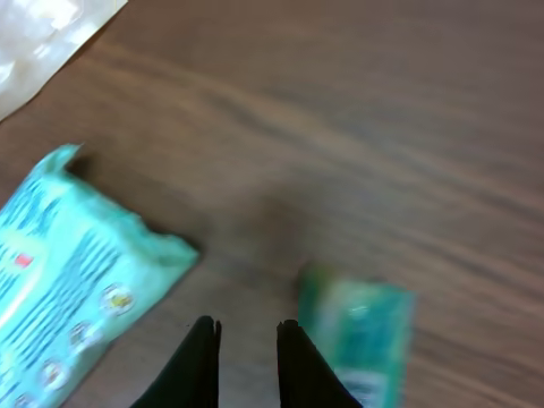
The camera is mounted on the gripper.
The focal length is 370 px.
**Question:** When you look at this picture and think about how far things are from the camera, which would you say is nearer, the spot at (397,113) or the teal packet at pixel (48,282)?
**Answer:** the teal packet at pixel (48,282)

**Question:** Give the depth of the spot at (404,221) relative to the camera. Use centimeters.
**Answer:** roughly 16.2 cm

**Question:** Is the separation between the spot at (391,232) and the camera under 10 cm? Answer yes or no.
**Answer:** no

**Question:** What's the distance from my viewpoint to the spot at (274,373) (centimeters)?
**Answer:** roughly 15.9 cm

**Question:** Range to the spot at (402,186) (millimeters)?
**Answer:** roughly 163 mm

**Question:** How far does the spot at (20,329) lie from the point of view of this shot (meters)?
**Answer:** roughly 0.143 m

